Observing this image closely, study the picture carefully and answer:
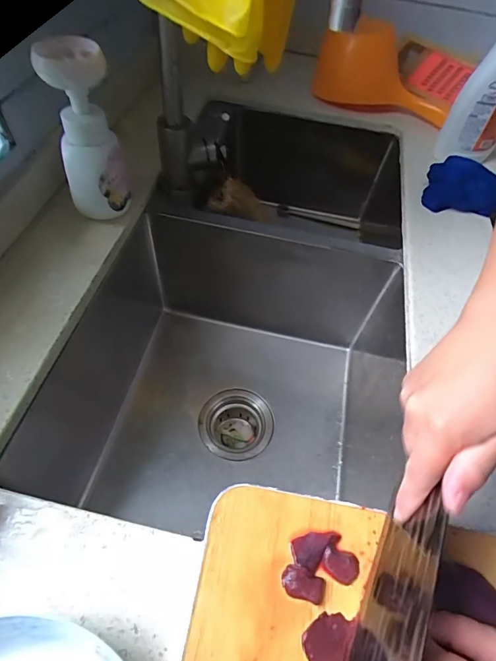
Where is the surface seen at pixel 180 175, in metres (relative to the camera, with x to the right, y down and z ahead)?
(-0.096, -0.220, 0.563)

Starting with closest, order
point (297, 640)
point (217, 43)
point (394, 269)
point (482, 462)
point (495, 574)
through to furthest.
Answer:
1. point (482, 462)
2. point (297, 640)
3. point (495, 574)
4. point (217, 43)
5. point (394, 269)

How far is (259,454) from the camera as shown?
1.841 ft

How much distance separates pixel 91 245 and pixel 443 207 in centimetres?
47.8

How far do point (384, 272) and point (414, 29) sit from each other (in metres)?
0.534

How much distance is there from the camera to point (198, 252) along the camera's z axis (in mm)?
581

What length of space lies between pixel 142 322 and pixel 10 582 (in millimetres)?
458

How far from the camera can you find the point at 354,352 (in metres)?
0.650

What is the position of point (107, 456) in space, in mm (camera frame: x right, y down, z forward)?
(-185, 166, 522)

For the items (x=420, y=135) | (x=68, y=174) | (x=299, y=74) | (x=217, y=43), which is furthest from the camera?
(x=299, y=74)

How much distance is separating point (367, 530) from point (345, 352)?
38.7 cm

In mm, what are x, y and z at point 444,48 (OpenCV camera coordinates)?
(394, -567, 796)

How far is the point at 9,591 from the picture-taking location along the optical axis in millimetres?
274

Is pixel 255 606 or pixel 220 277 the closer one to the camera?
pixel 255 606

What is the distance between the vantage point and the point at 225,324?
0.669m

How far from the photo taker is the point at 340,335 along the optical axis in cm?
68.4

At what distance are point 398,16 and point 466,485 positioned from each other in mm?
800

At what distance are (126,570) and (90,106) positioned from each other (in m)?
0.436

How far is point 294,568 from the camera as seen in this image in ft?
0.909

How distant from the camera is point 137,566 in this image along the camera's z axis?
11.36 inches

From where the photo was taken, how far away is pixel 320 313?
662mm

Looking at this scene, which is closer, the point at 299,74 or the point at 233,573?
the point at 233,573
